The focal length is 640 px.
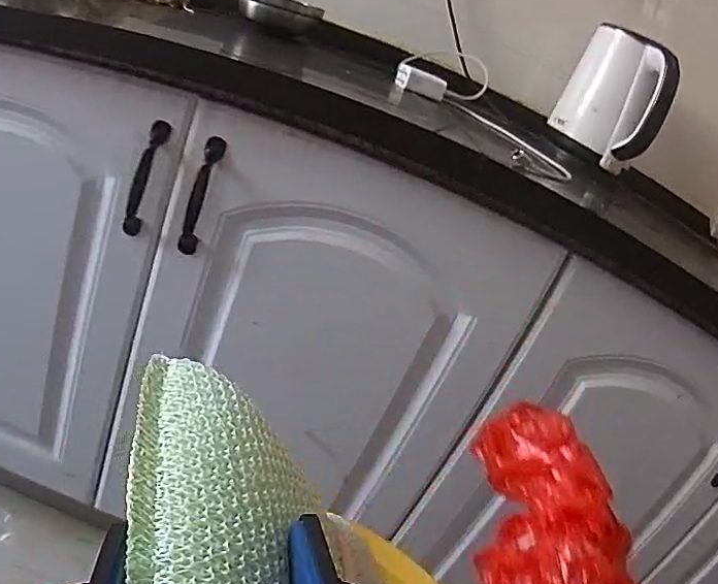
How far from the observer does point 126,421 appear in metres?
0.743

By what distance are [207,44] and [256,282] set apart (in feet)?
0.823

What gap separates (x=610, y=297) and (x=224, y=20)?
2.186ft

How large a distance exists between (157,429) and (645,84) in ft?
3.149

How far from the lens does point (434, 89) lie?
2.800 ft

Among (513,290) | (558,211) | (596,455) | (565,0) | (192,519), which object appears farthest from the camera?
(565,0)

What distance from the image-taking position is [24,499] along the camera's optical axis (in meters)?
0.867

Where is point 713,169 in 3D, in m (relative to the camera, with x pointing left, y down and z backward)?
(-0.722, -0.265, -1.121)

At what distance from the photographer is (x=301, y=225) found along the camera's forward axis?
0.628 metres

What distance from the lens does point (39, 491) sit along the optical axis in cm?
84.5

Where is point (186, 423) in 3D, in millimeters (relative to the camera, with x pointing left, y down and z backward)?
(34, 26, -121)

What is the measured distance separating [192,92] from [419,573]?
46.5 centimetres

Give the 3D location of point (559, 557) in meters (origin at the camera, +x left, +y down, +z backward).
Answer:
(-0.066, 0.078, -0.179)

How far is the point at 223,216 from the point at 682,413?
1.889 feet

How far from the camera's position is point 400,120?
56.1cm

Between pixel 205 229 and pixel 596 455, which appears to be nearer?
pixel 205 229

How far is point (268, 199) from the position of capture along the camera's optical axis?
61.8 cm

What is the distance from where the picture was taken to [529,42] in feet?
3.466

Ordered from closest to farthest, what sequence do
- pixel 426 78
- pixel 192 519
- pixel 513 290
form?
pixel 192 519, pixel 513 290, pixel 426 78

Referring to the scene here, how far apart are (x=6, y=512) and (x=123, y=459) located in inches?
10.72

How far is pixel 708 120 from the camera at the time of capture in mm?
1084

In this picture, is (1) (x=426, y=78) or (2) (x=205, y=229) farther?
(1) (x=426, y=78)

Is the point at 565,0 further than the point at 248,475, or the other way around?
the point at 565,0
